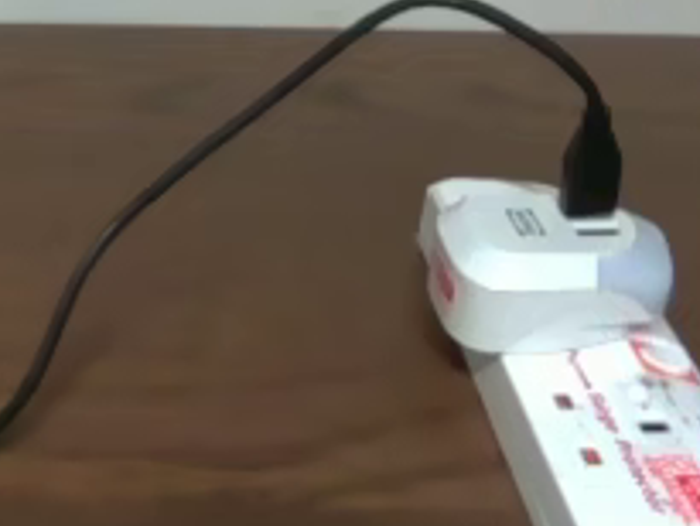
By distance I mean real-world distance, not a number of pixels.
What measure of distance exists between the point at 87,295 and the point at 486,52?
29.7 cm

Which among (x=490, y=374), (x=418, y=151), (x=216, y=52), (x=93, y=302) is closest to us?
(x=490, y=374)

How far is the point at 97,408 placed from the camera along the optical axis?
1.148 feet

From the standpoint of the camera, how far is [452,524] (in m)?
0.331

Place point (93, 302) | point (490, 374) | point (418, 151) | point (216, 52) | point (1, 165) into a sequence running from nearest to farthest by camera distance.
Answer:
point (490, 374)
point (93, 302)
point (1, 165)
point (418, 151)
point (216, 52)

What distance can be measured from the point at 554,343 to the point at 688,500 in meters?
0.062

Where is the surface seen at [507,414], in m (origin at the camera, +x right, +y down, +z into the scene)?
(0.045, 0.046, 0.354)

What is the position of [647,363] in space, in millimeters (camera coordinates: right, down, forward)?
(88, 30, 363)

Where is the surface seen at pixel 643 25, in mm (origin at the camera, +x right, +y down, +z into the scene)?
(162, -135, 661)

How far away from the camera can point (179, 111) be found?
523 mm

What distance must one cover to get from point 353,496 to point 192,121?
9.30 inches

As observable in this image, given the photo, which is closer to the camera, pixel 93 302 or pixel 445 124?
pixel 93 302

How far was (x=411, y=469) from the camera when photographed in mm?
347

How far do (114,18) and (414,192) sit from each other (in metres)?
0.225

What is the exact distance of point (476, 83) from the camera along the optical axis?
576 millimetres

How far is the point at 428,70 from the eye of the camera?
1.912 ft

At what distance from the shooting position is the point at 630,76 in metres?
0.602

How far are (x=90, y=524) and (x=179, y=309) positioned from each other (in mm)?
104

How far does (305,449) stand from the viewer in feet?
1.141

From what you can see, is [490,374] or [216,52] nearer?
[490,374]

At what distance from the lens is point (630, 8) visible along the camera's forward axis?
65.3cm

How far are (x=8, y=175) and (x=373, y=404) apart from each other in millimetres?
196
